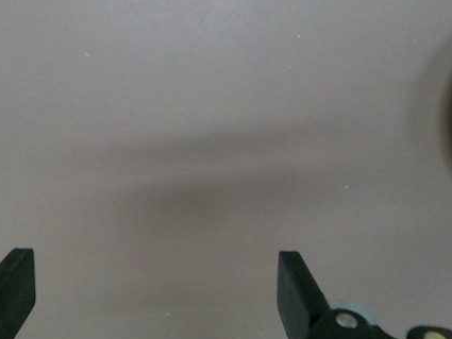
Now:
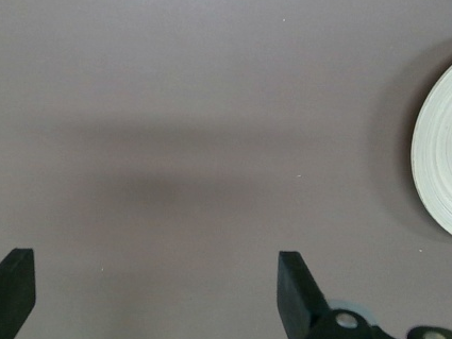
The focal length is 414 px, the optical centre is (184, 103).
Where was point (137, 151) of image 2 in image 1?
[179, 190]
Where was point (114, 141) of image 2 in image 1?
[154, 185]
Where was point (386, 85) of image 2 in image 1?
[416, 80]
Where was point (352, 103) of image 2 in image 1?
[385, 104]
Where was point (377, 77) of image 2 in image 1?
[405, 73]
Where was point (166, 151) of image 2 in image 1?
[207, 185]
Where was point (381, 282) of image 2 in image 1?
out of view
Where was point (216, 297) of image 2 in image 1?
hidden
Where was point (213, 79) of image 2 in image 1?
[239, 107]
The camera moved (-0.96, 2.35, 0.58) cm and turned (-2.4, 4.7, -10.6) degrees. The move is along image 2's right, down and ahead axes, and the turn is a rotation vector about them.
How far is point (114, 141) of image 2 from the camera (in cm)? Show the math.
In image 1: (154, 185)
Lens distortion: small
Corrected for the turn = (154, 185) rotated by (2.4, -4.7, 10.6) degrees = (107, 158)
Parallax in y = 158 - 141 = 17 px
Pixels from centre = 158 - 103 = 55 px
Depth = (focal length * move down - pixels from centre * move ahead) / parallax = (414 * 2.35 - 55 * 0.58) / 17 = (972.9 - 31.9) / 17 = 941 / 17 = 55.4 cm
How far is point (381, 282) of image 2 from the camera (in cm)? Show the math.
In image 1: out of view, so can't triangulate
Depth by eye ~ 59.1 cm
